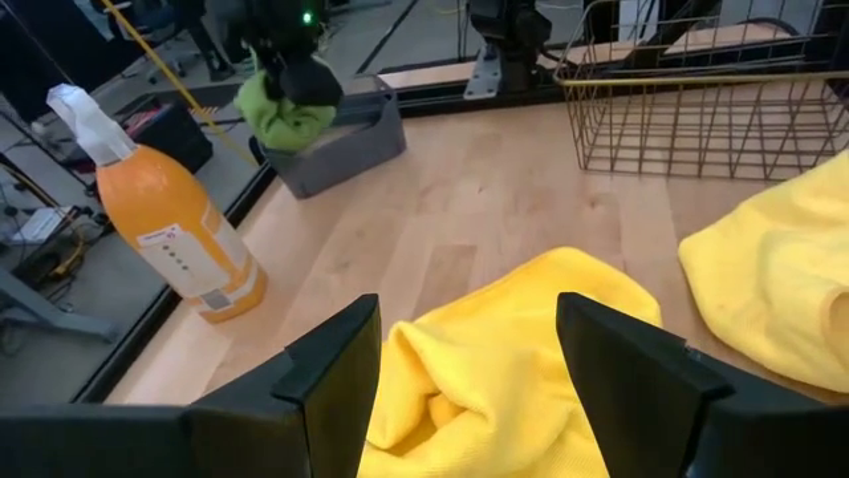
The nearer to the camera, of the cloth at 287,125 and the yellow towel at 479,416, is the yellow towel.
From the image, the width of the orange spray bottle at 166,218 is estimated at 7.8 centimetres.
Looking through the camera, the orange spray bottle at 166,218 is about 38.2 centimetres away.
The direct distance between the orange spray bottle at 166,218 and the cloth at 287,125 works out to 19.6 centimetres.
